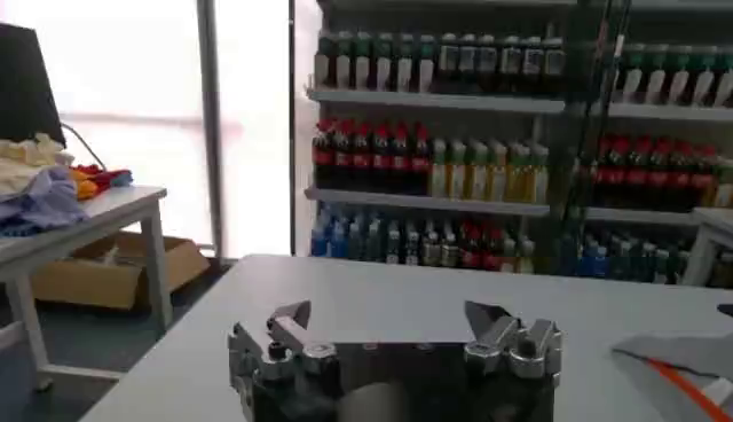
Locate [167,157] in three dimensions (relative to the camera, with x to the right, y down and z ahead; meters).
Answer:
(-1.129, -0.327, 2.123)

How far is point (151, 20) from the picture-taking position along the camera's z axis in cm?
191.9

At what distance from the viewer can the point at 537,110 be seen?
4.135 ft

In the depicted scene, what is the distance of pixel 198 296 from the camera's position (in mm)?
1983

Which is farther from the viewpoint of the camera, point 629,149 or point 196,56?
point 196,56

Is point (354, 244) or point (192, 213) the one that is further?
point (192, 213)

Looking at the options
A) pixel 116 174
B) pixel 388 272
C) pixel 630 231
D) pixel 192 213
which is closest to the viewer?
pixel 388 272

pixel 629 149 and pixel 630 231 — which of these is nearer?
pixel 629 149

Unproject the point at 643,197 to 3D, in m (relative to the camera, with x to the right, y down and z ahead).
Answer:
(0.977, -0.063, 1.329)

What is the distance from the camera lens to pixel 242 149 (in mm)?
2053

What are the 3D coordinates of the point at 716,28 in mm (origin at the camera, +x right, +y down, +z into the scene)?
(1279, -687, 1386)

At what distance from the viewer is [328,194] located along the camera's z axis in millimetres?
1379

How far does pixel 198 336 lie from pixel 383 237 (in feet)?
3.549

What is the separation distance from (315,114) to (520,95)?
2.662 feet

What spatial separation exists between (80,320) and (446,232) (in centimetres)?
171.7

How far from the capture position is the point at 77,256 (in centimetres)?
206.6

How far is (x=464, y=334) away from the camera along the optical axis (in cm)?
46.7

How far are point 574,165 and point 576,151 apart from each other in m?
0.044

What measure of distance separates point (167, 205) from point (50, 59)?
3.183 feet

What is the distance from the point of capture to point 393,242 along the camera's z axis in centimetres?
142.2

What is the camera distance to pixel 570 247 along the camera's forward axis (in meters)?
1.260

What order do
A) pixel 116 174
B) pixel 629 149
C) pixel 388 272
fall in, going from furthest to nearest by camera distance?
pixel 629 149
pixel 116 174
pixel 388 272

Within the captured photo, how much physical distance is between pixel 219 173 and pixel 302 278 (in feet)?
5.537
